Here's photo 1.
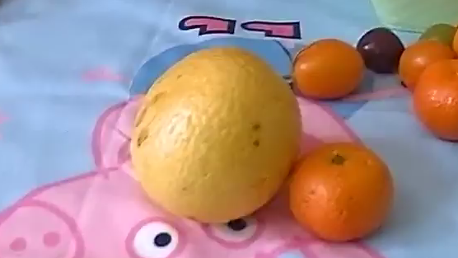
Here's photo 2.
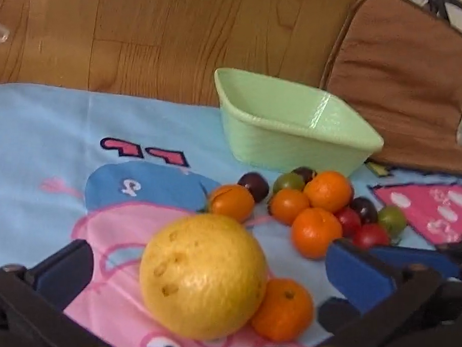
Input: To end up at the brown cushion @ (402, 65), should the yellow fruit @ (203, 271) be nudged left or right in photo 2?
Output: right
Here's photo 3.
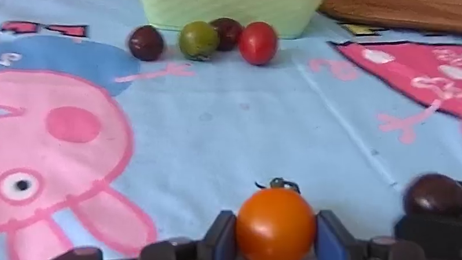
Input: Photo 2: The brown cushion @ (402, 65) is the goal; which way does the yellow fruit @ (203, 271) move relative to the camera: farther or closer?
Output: farther
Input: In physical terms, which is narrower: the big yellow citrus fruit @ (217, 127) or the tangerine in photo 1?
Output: tangerine
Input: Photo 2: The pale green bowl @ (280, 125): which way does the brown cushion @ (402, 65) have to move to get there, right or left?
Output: left
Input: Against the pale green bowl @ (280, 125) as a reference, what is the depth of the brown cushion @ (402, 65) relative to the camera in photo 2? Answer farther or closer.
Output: farther
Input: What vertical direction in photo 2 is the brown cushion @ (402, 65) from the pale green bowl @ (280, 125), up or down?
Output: up
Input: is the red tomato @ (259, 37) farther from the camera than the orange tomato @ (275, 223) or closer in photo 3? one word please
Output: farther
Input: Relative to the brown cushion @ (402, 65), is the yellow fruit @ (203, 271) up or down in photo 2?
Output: down
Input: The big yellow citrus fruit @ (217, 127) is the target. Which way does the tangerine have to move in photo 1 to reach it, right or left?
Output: left
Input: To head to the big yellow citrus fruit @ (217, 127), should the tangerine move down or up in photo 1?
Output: up
